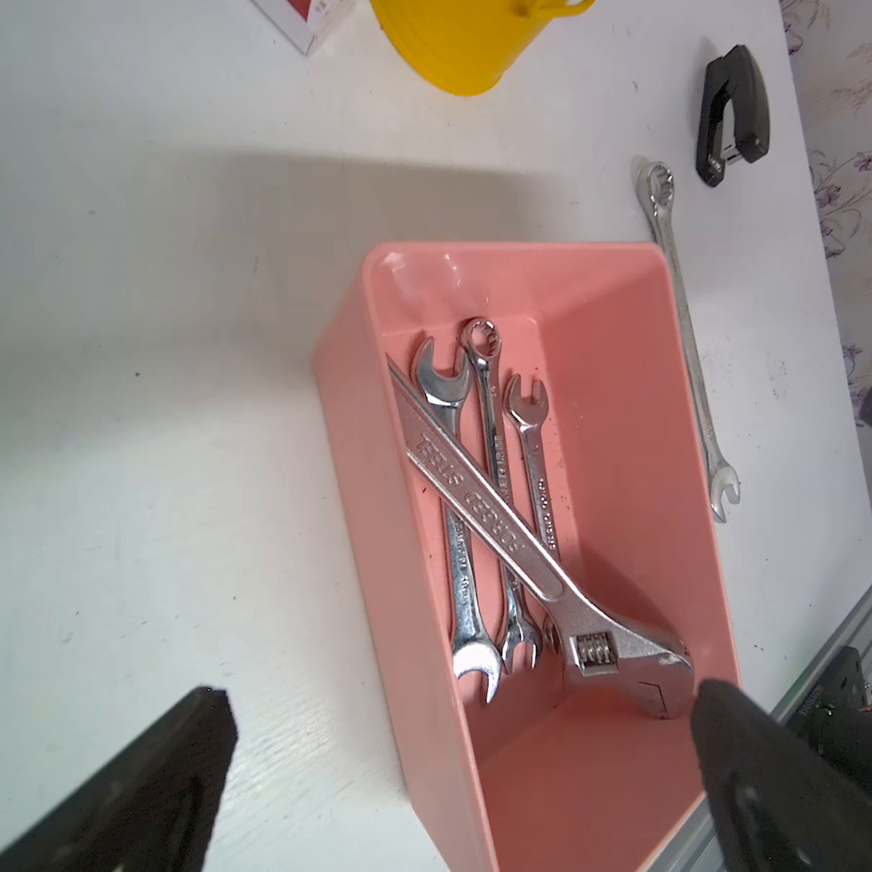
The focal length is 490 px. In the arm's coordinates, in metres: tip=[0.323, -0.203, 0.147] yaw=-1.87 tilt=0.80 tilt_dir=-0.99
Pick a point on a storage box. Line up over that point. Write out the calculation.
Storage box: pixel (549, 779)
Where the gripper would land: (293, 590)
Offset right in the image: about 0.117 m
Offset up in the image: about -0.092 m
Image right, in the arm's axes = (cos(yaw), sin(yaw)) = (cos(-1.87), sin(-1.87)) = (-0.295, -0.956)
Image up, in the arm's axes = (-sin(yaw), cos(yaw)) = (0.956, -0.295)
Move = offset right * image right + offset up * image up = 0.117 * (-0.295, -0.956) + (-0.092) * (0.956, -0.295) = (-0.122, -0.085) m
Goal = tip + move = (0.323, -0.203) + (-0.122, -0.085) = (0.201, -0.288) m
Distance to move = sqrt((-0.122)^2 + (-0.085)^2) = 0.149 m
Lined up before the move (within 0.02 m)? 0.149 >= 0.02, so no
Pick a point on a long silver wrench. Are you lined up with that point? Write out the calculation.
Long silver wrench: pixel (627, 655)
Where the gripper would land: (293, 590)
Offset right in the image: about 0.157 m
Offset up in the image: about -0.040 m
Image right, in the arm's axes = (cos(yaw), sin(yaw)) = (cos(-1.87), sin(-1.87)) = (-0.295, -0.956)
Image up, in the arm's axes = (-sin(yaw), cos(yaw)) = (0.956, -0.295)
Move = offset right * image right + offset up * image up = 0.157 * (-0.295, -0.956) + (-0.040) * (0.956, -0.295) = (-0.085, -0.138) m
Goal = tip + move = (0.323, -0.203) + (-0.085, -0.138) = (0.238, -0.341) m
Distance to move = sqrt((-0.085)^2 + (-0.138)^2) = 0.162 m
Lined up (within 0.02 m)? 0.162 >= 0.02, so no
